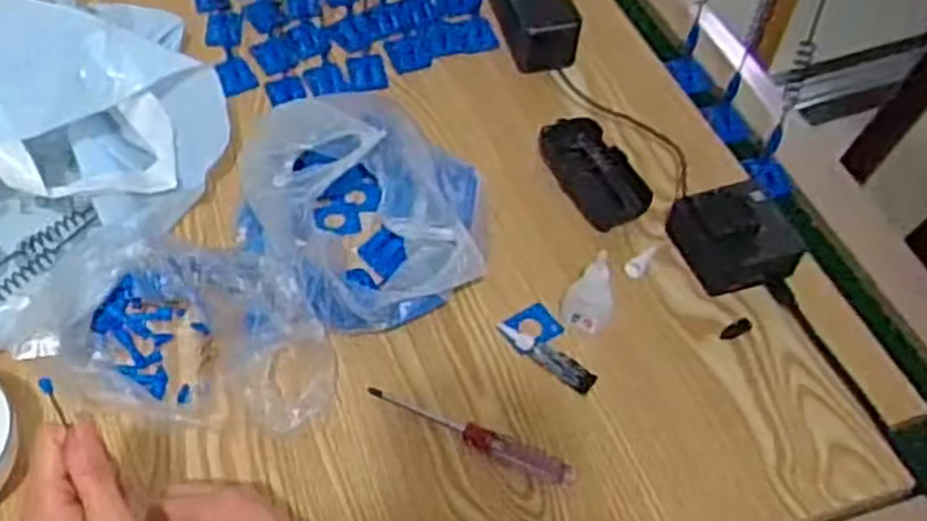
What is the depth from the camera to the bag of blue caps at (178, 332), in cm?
65.0
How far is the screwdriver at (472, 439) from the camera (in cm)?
61.8
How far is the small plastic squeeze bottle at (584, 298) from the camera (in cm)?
64.2
